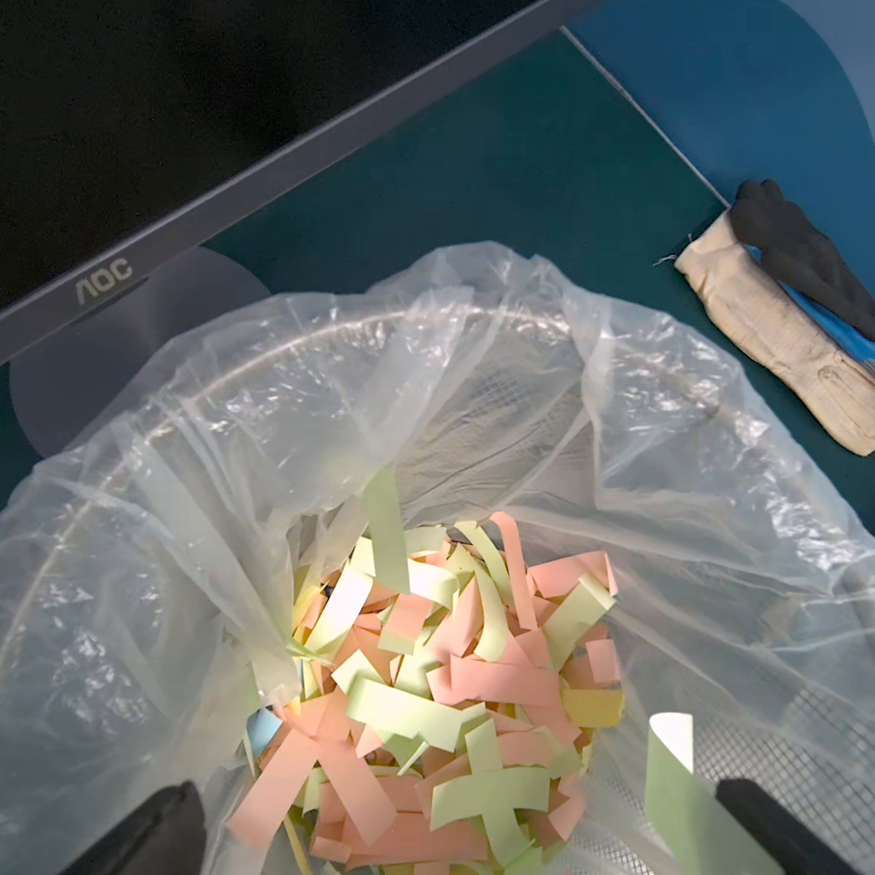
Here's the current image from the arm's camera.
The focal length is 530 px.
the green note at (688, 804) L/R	right
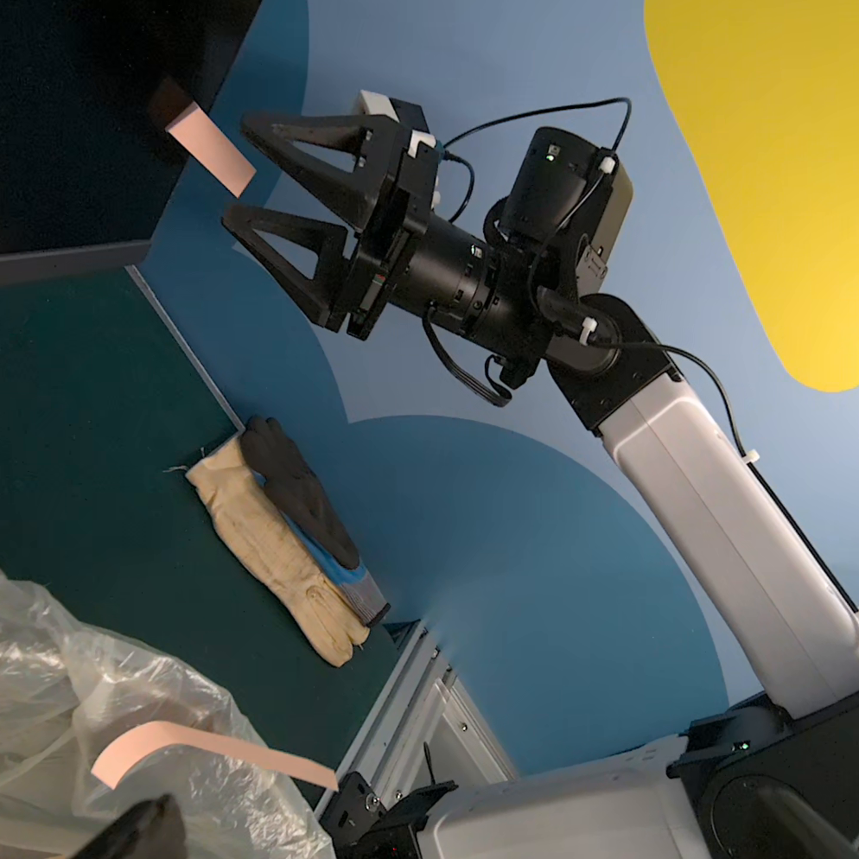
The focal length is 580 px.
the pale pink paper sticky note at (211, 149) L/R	left
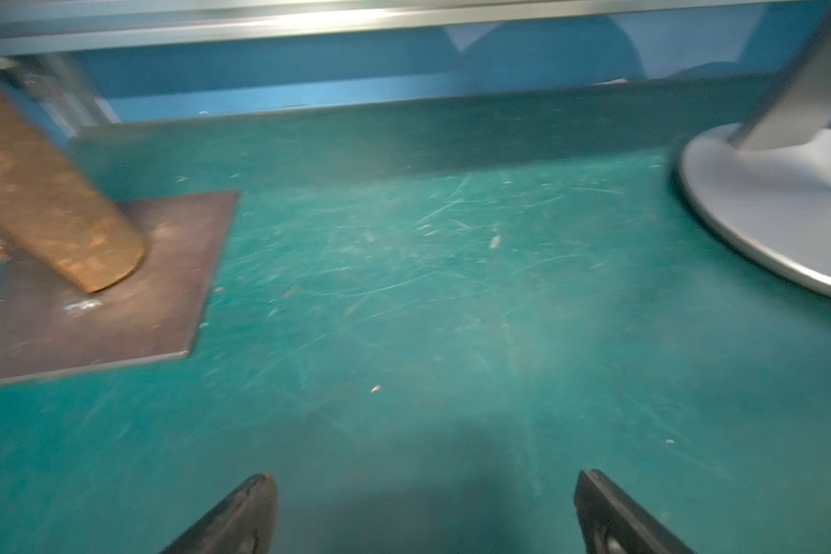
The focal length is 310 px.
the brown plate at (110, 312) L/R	left
